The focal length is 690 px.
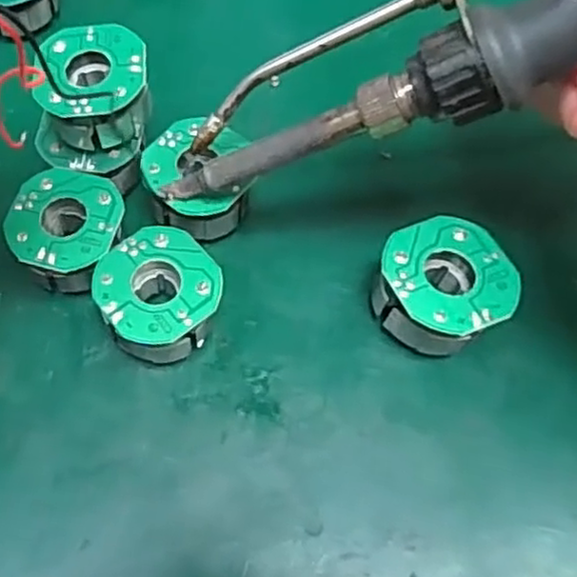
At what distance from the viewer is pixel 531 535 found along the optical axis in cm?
17.7

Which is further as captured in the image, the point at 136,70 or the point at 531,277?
the point at 531,277

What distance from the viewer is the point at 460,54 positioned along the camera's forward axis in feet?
0.463

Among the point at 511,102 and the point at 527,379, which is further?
the point at 527,379

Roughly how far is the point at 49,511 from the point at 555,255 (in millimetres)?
149

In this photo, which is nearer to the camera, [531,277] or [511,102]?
[511,102]

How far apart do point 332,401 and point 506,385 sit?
4.4 centimetres

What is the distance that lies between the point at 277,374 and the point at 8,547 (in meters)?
0.078

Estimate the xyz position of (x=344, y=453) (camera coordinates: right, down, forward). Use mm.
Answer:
(12, 39, 180)

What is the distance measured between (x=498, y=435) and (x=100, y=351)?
0.331 feet

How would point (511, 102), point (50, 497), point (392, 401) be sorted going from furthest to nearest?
point (392, 401) > point (50, 497) > point (511, 102)

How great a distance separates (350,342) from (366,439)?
2.5 centimetres

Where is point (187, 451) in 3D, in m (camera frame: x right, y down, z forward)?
(-0.026, 0.040, 0.174)

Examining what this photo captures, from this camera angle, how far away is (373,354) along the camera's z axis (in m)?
0.191

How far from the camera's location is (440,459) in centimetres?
18.1

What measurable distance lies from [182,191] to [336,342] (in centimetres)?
5.7

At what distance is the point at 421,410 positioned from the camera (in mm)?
186

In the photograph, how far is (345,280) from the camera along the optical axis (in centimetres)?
20.0

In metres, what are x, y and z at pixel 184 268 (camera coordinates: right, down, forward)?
(-0.027, -0.005, 0.172)

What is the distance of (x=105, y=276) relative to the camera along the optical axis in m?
0.169

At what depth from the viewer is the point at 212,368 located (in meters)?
0.184

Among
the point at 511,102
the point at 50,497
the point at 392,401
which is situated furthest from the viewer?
the point at 392,401

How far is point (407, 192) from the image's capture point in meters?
0.214
